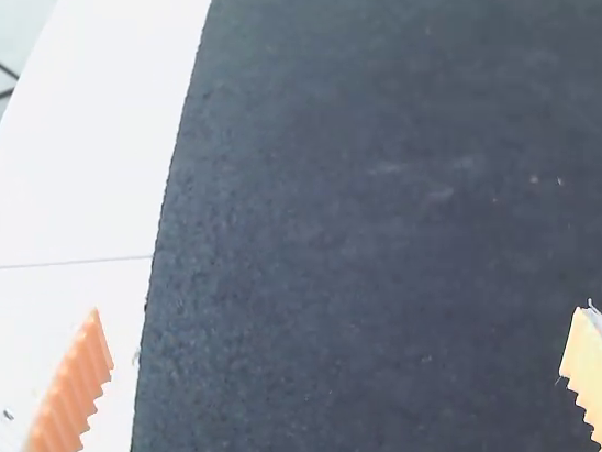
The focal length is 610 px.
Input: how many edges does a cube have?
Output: a cube has 12 edges.
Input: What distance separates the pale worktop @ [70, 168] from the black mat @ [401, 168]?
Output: About 31.2 cm.
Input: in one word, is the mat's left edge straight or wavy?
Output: straight
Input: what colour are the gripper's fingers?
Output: pale orange
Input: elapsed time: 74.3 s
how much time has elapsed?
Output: 74.3 seconds have elapsed.
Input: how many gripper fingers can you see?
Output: there are two gripper fingers in view.
